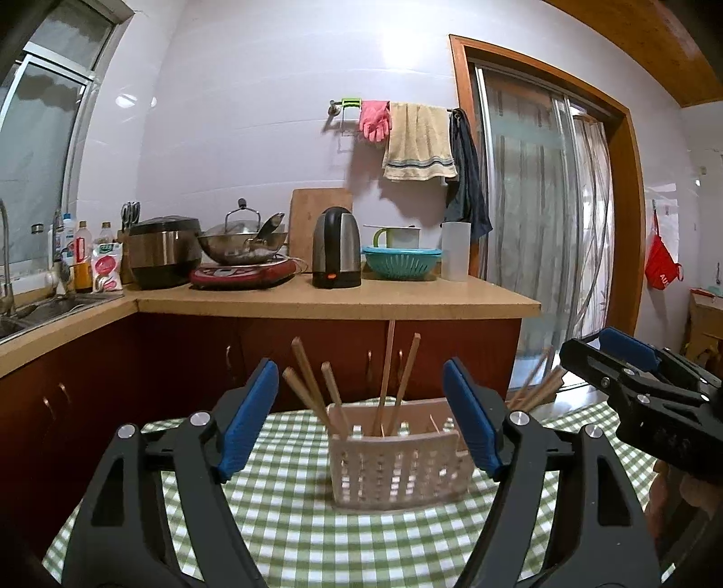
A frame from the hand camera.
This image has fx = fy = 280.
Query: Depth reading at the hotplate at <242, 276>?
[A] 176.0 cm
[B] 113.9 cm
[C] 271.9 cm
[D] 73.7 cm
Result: [D]
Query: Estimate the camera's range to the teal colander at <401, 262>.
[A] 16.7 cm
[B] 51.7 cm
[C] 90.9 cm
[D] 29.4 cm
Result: [C]
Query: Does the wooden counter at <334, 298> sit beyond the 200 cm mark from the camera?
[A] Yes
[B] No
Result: [B]
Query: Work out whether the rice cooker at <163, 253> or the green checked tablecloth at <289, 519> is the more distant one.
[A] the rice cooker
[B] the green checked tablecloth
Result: [A]
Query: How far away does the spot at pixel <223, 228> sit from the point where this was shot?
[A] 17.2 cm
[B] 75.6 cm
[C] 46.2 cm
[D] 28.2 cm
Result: [B]
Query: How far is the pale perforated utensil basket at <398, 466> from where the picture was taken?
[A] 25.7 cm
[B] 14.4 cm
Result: [A]
